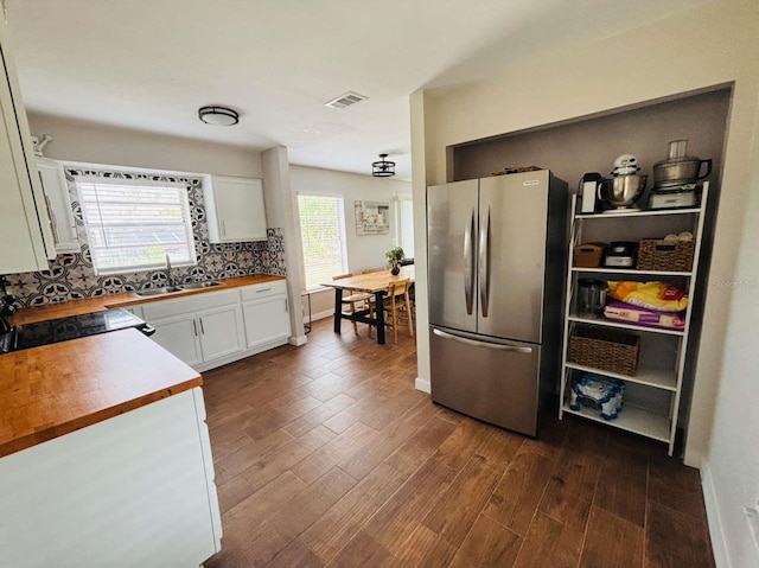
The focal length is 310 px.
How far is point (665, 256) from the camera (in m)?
1.759
